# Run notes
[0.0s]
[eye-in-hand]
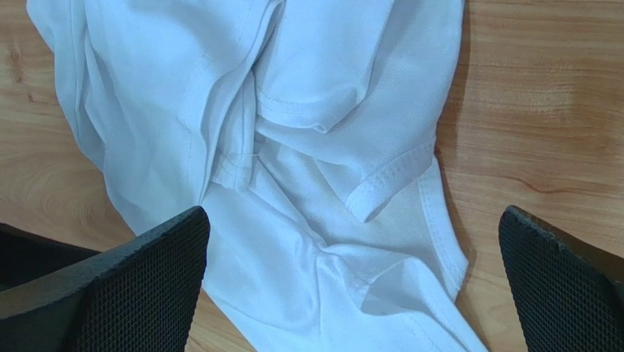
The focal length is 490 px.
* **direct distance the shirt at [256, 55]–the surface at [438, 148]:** 11.4 cm
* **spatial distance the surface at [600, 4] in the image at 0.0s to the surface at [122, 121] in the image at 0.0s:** 28.9 cm
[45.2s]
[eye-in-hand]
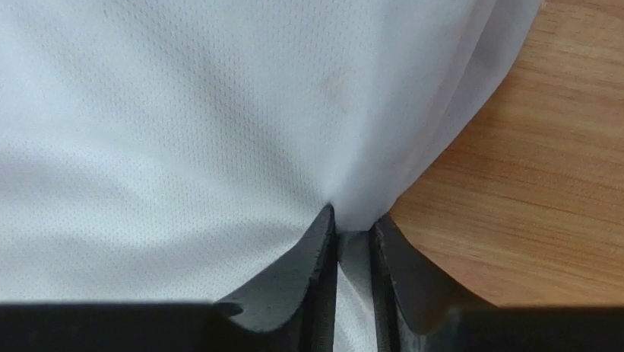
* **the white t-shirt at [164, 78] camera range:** 12.9 cm
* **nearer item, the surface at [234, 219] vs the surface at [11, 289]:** The surface at [234, 219]
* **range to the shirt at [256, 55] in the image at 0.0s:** 27.6 cm
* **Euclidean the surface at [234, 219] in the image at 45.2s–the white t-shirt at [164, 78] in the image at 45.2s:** 4.4 cm
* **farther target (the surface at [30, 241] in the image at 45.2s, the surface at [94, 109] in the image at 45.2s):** The surface at [30, 241] in the image at 45.2s
